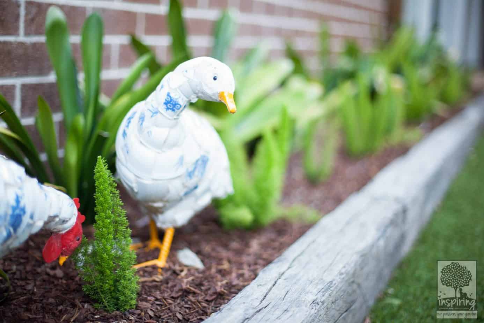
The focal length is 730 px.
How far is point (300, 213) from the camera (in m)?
1.861
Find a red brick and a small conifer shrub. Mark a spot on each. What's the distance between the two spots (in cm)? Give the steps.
Red brick: at (118, 22), depth ≈ 185.4 cm
Small conifer shrub: at (108, 249), depth ≈ 122.9 cm
Gap across the image ≈ 51.0 cm
Depth gap = 185.4 - 122.9 = 62.5 cm
Distance = √(gap across the image² + depth gap²) = √(51.0² + 62.5²) = 80.7 cm
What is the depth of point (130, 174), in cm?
133.7
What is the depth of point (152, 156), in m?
1.319
